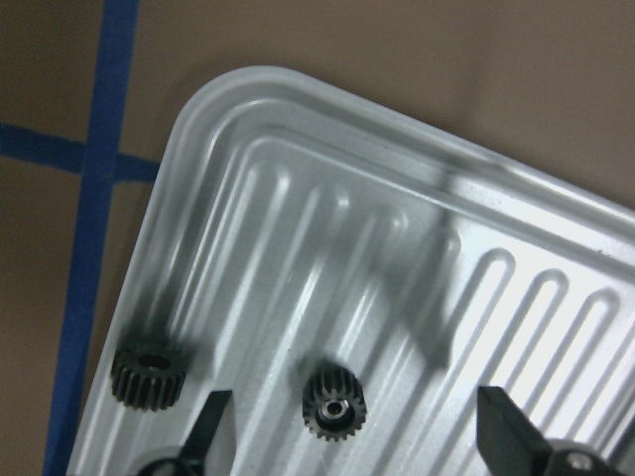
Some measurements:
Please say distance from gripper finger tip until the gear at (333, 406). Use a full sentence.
The distance from the fingertips to the gear at (333, 406) is 0.8 centimetres.

